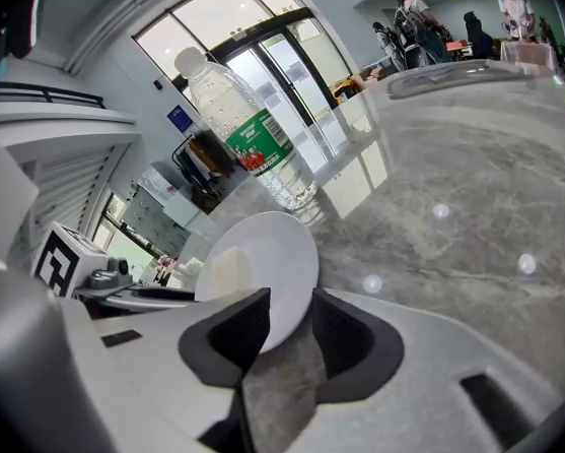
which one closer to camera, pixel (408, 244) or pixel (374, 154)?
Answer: pixel (408, 244)
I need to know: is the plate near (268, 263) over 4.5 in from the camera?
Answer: yes
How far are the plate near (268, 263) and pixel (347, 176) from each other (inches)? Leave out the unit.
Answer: 5.7
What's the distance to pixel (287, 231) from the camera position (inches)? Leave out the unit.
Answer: 6.8
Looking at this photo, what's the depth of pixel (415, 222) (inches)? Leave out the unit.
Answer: 3.6
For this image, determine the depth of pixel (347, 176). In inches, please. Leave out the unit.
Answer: 7.0
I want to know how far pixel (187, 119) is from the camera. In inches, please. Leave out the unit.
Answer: 82.5
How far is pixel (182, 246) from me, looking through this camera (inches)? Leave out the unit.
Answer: 109.7
